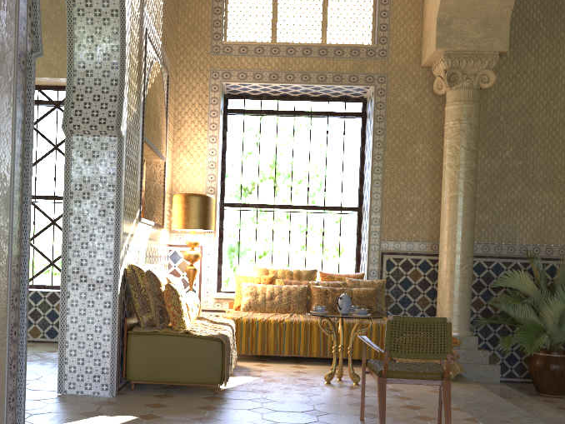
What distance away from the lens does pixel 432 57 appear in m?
13.4

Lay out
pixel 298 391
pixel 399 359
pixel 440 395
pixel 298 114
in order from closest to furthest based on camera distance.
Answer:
1. pixel 440 395
2. pixel 298 391
3. pixel 399 359
4. pixel 298 114

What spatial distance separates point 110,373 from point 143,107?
3.79 m

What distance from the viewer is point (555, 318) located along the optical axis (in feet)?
39.3

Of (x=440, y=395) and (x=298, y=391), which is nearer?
(x=440, y=395)

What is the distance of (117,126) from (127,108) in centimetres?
61

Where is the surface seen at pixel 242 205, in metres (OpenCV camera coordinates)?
(-0.79, -0.13, 14.69)

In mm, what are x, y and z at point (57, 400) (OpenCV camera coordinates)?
(-2587, 2156, 8169)

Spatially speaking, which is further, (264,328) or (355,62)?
(355,62)

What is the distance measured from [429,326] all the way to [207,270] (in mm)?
6971

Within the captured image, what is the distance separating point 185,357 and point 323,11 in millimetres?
7920

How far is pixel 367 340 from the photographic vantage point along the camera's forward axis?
7.85 metres

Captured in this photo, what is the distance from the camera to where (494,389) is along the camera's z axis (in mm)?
11657

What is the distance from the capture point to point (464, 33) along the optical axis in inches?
509

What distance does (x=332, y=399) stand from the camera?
29.8ft

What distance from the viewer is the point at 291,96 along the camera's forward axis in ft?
48.7

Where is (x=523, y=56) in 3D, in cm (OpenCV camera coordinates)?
(435, -279, 1406)

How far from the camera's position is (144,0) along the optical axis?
33.5 feet

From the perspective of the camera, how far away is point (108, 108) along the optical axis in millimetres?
8665

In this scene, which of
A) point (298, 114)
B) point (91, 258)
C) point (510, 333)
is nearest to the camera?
point (91, 258)

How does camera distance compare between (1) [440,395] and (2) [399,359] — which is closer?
(1) [440,395]

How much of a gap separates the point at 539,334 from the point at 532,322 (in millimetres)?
221

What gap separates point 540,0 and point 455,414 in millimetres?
8723
